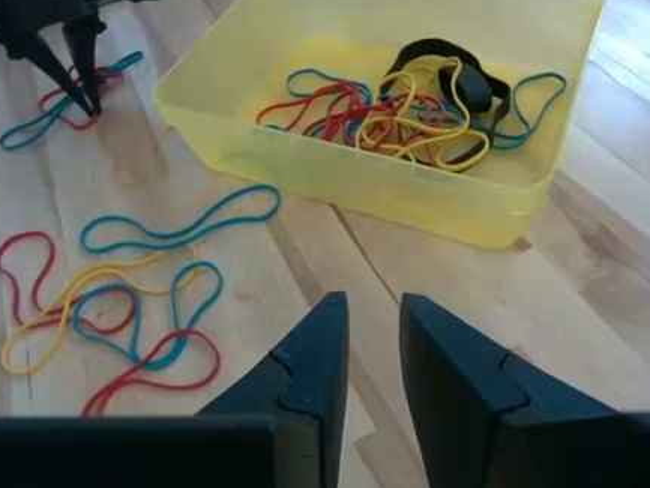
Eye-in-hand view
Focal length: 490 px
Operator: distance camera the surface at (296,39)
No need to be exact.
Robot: 0.43 m
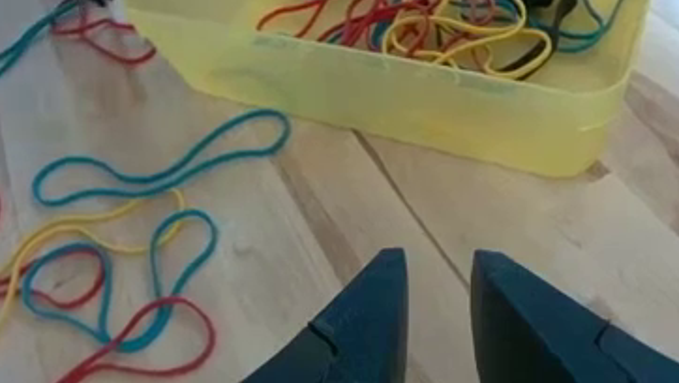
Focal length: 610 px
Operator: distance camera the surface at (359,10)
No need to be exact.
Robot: 0.36 m
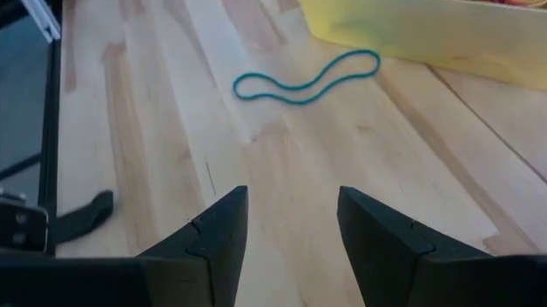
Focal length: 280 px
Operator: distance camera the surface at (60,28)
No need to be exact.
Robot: 0.42 m
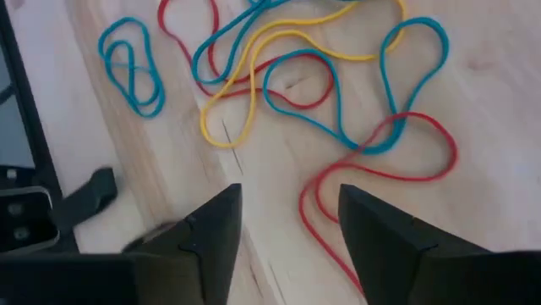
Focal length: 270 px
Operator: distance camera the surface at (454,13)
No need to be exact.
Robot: 0.13 m
